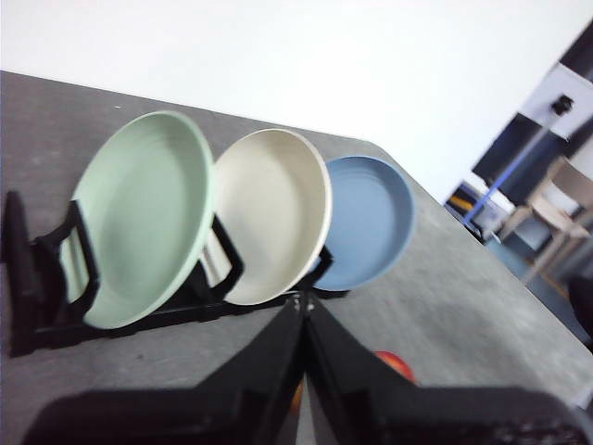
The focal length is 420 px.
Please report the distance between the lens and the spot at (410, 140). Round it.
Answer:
134 centimetres
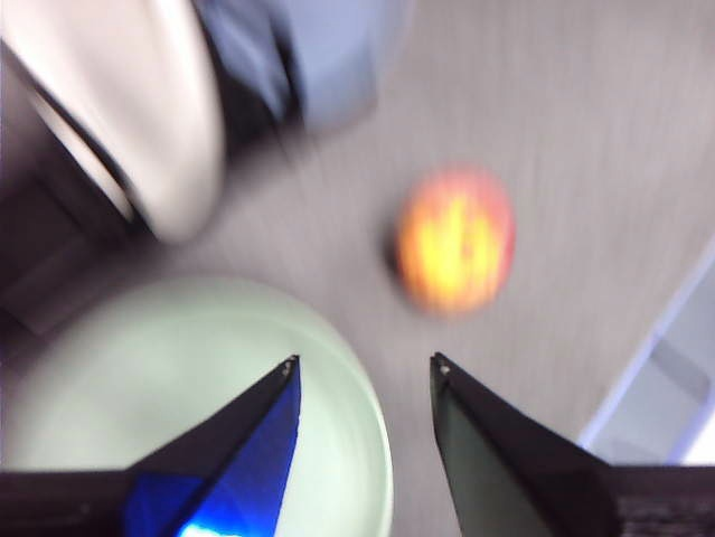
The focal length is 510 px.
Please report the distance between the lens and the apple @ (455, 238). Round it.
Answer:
32 centimetres
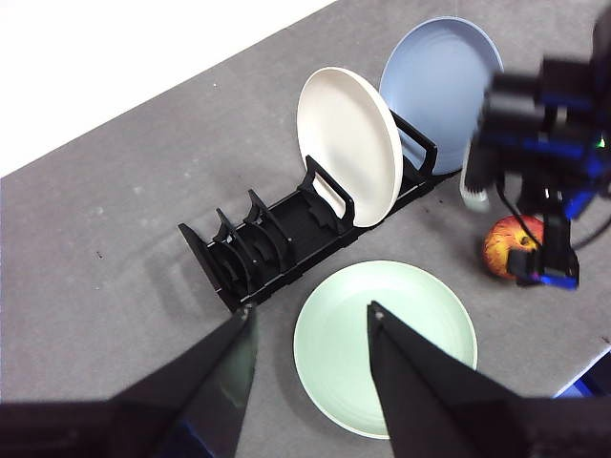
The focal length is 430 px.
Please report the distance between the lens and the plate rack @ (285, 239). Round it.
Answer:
53 centimetres
